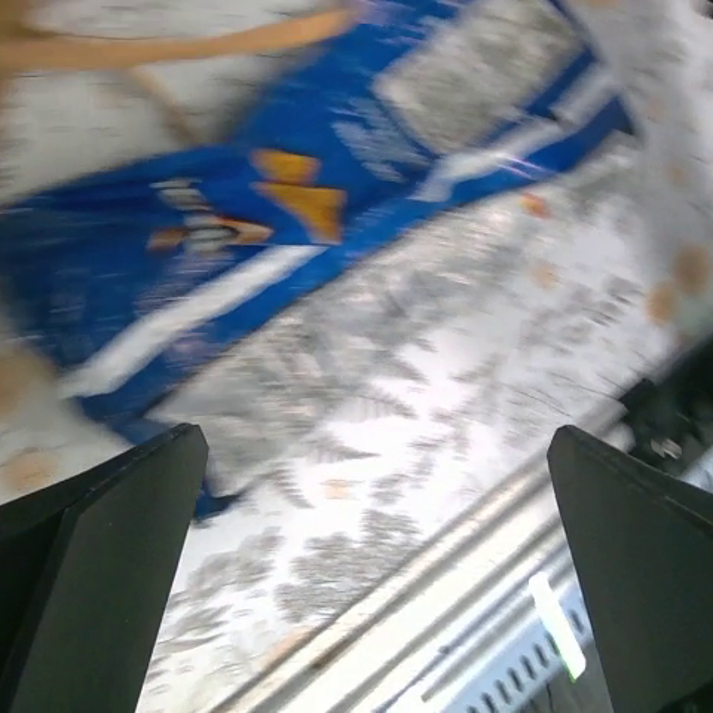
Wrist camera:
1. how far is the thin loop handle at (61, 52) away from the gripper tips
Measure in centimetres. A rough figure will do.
About 21cm.
